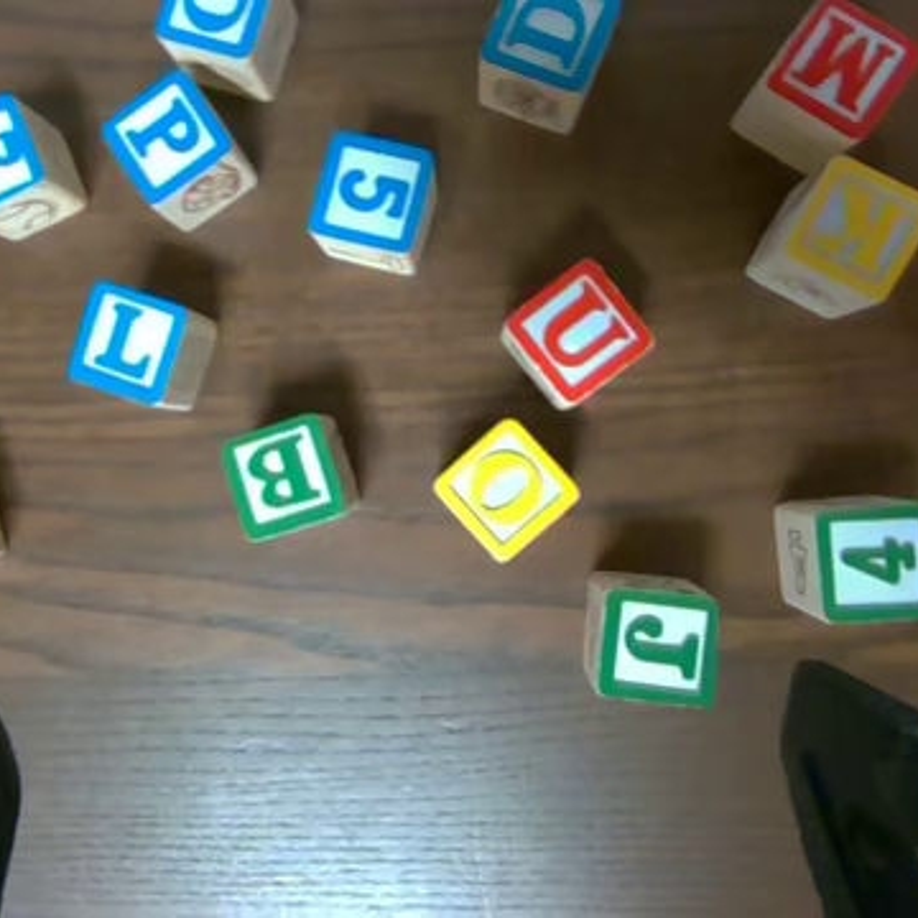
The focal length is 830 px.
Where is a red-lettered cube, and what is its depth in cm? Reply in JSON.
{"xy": [575, 335], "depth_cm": 22.6}
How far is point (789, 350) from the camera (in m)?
0.249
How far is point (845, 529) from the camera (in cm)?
21.9
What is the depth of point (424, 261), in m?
0.261
